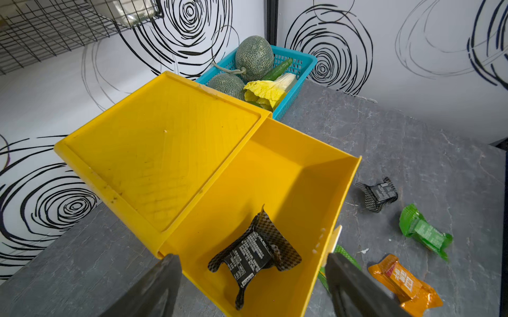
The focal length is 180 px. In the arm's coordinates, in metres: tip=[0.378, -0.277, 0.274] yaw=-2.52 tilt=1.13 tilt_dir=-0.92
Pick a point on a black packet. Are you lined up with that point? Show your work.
Black packet: pixel (254, 253)
Where the gripper would land, going straight down: (258, 283)
Error right in the image ≈ -0.003 m
Error up in the image ≈ 0.023 m
Image right, in the arm's axes = (cos(yaw), sin(yaw)) = (cos(-2.52), sin(-2.52)) = (-0.813, -0.582)
Image up, in the arm's axes = (-sin(yaw), cos(yaw)) = (0.582, -0.813)
Move = error right · image right + error up · image up = -0.003 · (-0.813, -0.582) + 0.023 · (0.582, -0.813) = (0.016, -0.017) m
New position = tip + move = (0.378, -0.277) + (0.016, -0.017) = (0.394, -0.294) m
Length of the move = √(0.016² + (-0.017)²) = 0.023 m
Lined up (within 0.02 m)? 0.023 ≥ 0.02, so no
